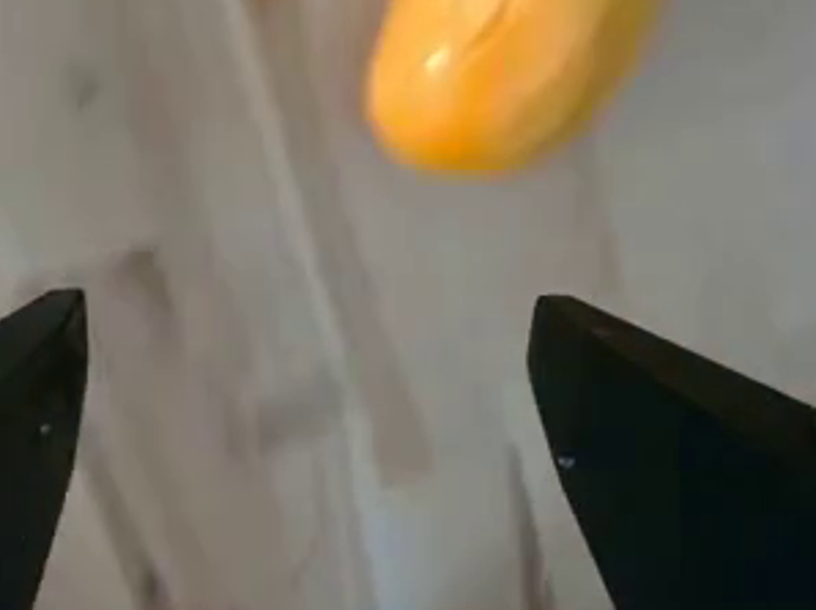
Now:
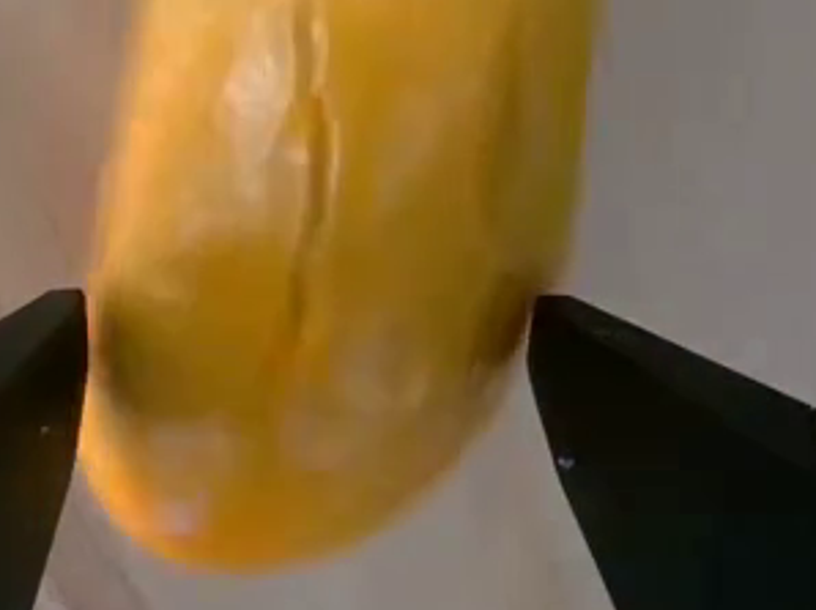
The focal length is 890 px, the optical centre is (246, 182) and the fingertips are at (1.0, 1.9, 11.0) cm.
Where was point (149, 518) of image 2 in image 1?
[402, 124]
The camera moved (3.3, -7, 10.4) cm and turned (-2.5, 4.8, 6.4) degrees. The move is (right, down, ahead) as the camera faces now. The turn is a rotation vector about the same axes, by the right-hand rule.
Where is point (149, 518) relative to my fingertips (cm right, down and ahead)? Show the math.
Same point in image 1: (402, 124)
Lens distortion: small
With the camera's turn undone = (402, 124) rotated by (2.5, -4.8, -6.4) degrees = (317, 73)
Shift in y = 73 - 518 = -445 px
Pixels from centre = 73 - 182 = -109 px
Depth = (focal length × move down - pixels from centre × move ahead) / shift = (890 × (-7) - (-109) × 10.4) / (-445) = (-6230 - (-1133.6)) / (-445) = -5096.4 / (-445) = 11.5 cm
Right of the camera = (x - centre x) × depth / focal length = (149 - 246) × 11.5 / 890 = -1.3 cm
Down from the camera = (y - centre y) × depth / focal length = (518 - 182) × 11.5 / 890 = 4.3 cm
From the fingertips = (right, down, depth) - fingertips = (-1.3, 4.3, 11.5) - (1.0, 1.9, 11.0) = (-2.3, 2.4, 0.5) cm
Between the fingers? no
